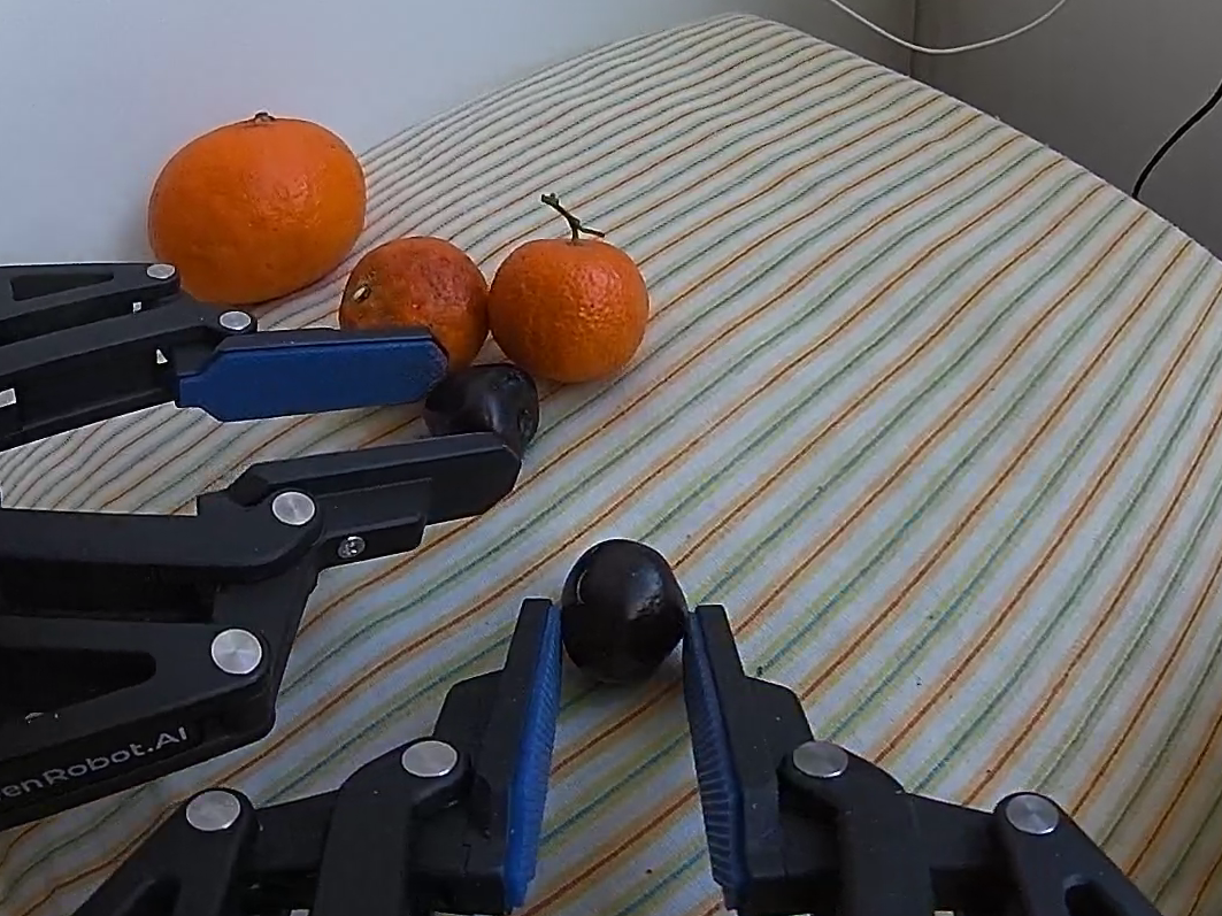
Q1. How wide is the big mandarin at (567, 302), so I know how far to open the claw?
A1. 1.5 in.

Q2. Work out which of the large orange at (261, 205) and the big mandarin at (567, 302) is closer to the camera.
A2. The big mandarin.

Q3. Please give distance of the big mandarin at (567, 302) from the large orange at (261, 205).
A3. 4.0 in.

